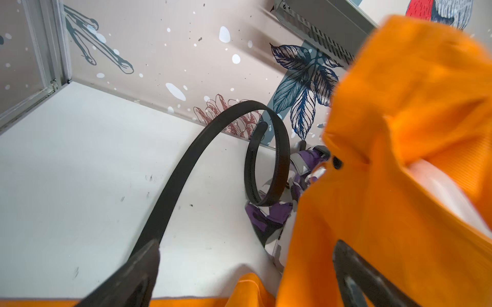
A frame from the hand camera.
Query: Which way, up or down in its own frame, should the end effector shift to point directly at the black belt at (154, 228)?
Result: down
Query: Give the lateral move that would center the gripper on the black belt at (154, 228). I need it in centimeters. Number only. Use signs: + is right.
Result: -15.5
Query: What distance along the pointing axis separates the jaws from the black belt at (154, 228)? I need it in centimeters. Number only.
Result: 14.6
